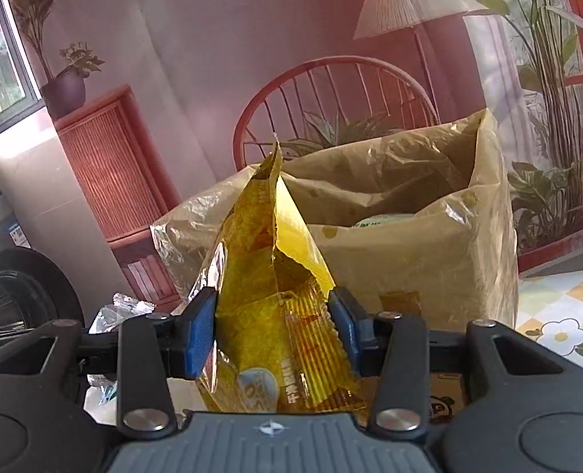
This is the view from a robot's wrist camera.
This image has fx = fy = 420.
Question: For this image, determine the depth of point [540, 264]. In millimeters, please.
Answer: Roughly 903 millimeters.

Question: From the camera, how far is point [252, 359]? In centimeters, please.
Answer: Roughly 12.0 centimeters.

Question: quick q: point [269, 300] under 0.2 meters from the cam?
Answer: Yep.

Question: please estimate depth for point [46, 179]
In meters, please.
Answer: Roughly 1.182 meters.

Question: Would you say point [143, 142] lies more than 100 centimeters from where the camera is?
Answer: Nope.

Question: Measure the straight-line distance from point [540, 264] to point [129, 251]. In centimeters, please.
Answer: Roughly 94.7 centimeters.

